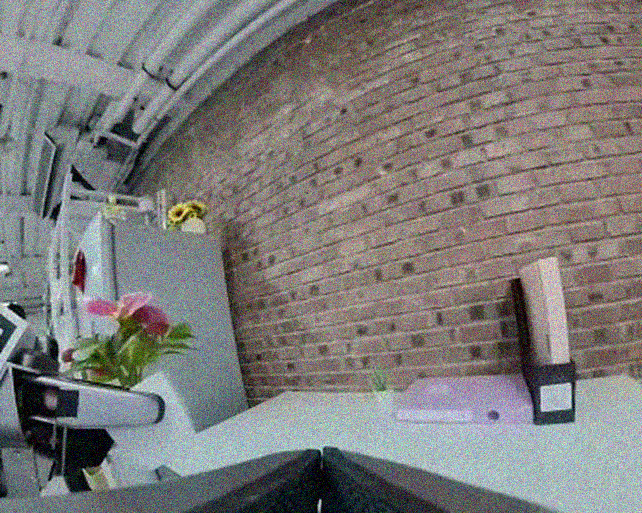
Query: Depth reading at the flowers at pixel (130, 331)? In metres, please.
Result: 0.195 m.
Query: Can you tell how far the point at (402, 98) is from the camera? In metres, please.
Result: 0.892 m.
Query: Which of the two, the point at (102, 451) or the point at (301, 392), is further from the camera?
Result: The point at (301, 392).
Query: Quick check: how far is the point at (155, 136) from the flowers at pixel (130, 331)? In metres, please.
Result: 2.425 m.
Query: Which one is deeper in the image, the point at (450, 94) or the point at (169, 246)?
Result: The point at (169, 246).
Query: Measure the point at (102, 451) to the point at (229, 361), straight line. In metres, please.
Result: 0.975 m.
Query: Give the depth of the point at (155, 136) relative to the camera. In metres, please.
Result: 1.988 m.
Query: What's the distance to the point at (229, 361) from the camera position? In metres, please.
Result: 1.051 m.
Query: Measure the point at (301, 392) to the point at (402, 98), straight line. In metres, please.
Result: 1.193 m.
